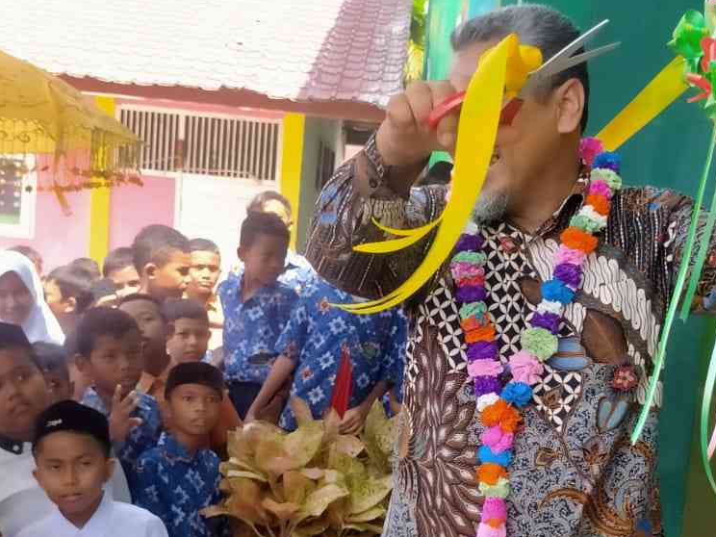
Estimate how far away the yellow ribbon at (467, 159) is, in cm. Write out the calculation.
Endpoints: (516, 37), (357, 315)
Real size ≈ 37.4 cm
Size in pixels = √((516 - 357)² + (315 - 37)²) = 320 px
Focal length ≈ 1110 px
Depth = focal length · real size / size in pixels = 1110 · 37.4 / 320 = 129.7 cm
